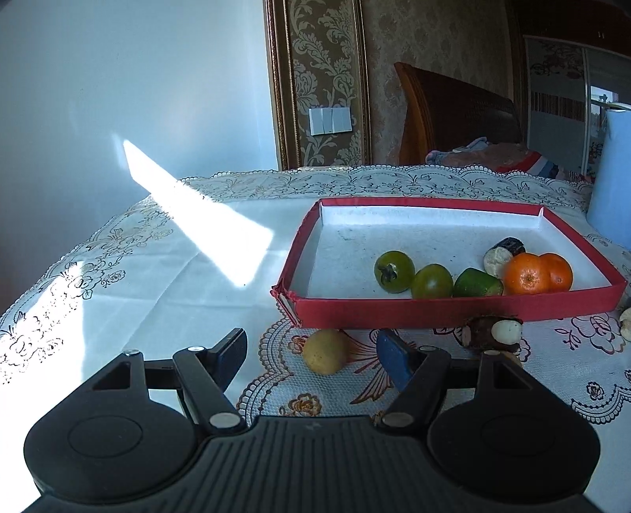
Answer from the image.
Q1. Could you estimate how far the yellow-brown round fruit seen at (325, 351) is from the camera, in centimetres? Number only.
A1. 16.5

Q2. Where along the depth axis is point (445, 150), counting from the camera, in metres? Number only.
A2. 1.198

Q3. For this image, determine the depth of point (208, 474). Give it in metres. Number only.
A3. 0.041

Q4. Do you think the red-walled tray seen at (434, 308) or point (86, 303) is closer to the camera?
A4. red-walled tray seen at (434, 308)

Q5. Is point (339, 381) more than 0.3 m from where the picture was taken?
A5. No.

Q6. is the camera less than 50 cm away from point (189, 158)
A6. No.

